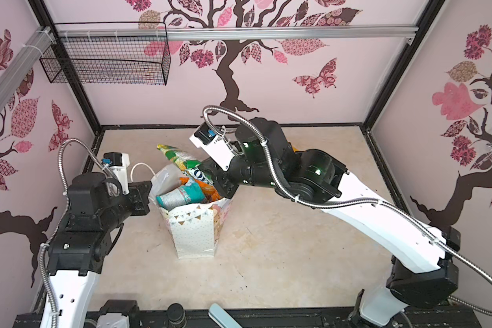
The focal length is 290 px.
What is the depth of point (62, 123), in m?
1.01
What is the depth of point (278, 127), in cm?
44.1
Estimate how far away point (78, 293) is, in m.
0.43
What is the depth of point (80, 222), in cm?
50.1
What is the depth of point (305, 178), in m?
0.42
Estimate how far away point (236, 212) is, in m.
0.97
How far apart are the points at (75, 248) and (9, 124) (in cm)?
49.2
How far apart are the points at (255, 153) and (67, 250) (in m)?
0.34
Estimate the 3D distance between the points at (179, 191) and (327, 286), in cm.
51.2
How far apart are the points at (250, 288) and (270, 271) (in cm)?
8.1
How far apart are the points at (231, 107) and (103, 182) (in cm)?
79.5
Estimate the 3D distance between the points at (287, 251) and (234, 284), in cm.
19.2
